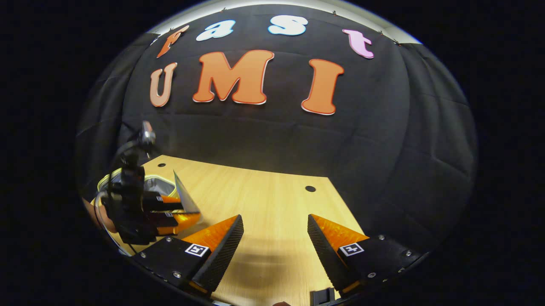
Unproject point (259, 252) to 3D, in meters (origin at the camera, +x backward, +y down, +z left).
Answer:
(-0.312, 0.267, 0.026)

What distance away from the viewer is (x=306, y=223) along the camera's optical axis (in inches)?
17.32

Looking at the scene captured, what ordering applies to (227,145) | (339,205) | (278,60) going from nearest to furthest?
(278,60)
(339,205)
(227,145)

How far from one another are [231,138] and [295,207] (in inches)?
18.28

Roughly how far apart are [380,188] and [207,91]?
3.895ft

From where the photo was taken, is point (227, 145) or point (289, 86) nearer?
point (289, 86)

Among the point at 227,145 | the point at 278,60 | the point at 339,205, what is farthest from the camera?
the point at 227,145

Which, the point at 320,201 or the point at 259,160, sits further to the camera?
the point at 259,160

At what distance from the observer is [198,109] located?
57.3 centimetres

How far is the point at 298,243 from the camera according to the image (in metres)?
0.356

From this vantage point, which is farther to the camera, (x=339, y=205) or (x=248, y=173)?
(x=248, y=173)

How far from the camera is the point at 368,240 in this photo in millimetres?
67

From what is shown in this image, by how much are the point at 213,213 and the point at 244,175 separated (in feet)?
1.018

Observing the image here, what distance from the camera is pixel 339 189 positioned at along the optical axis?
77.1cm

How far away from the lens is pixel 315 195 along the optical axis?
0.610 m

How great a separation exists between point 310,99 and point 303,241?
1.985 feet

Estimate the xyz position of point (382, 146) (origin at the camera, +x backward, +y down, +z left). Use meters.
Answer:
(-0.582, -0.126, -0.623)

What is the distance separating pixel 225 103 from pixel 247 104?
0.339 ft

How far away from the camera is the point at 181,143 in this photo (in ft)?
2.267

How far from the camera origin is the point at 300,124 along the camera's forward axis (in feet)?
1.916

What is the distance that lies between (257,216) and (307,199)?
0.242 m

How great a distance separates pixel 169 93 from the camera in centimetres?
50.9

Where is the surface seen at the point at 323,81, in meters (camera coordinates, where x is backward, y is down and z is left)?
(-0.452, -0.403, -0.223)
